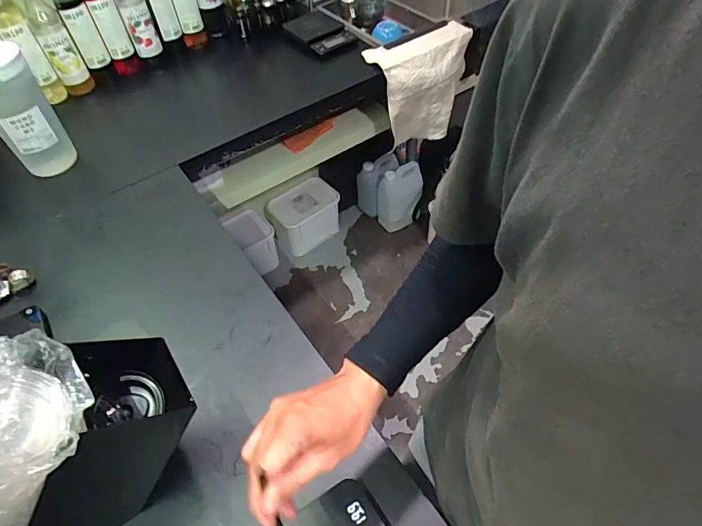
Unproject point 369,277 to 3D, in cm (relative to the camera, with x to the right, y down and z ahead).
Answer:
(6.9, 5.9, 183.3)

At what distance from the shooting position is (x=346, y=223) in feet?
6.786

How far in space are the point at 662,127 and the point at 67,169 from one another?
1.034 meters

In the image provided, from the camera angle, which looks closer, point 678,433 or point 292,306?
point 678,433

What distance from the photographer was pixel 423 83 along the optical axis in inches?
47.08

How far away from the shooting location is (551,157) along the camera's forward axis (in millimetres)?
231

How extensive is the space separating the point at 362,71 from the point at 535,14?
3.092ft

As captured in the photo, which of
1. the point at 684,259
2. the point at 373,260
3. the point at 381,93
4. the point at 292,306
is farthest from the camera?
the point at 373,260

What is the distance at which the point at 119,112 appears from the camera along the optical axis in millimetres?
1112

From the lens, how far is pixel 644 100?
0.625 feet

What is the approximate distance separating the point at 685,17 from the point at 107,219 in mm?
826

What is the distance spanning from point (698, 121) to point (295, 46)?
1.132 m

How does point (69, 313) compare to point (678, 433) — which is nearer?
point (678, 433)

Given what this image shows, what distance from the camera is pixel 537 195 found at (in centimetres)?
24.0

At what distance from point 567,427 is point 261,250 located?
1.567m

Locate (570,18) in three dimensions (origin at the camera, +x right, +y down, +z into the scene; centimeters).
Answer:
(9.9, -11.1, 20.8)

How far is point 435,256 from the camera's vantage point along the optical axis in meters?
0.449

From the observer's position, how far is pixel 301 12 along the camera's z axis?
4.187 feet

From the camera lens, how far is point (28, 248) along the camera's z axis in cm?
73.2

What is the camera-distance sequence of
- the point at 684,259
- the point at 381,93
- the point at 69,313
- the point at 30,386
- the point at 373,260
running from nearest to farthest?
the point at 684,259 → the point at 30,386 → the point at 69,313 → the point at 381,93 → the point at 373,260

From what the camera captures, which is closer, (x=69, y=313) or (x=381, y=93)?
(x=69, y=313)

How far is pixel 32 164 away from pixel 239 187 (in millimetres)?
464

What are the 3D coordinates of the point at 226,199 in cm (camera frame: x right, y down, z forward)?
(-33.3, -16.9, 115.4)
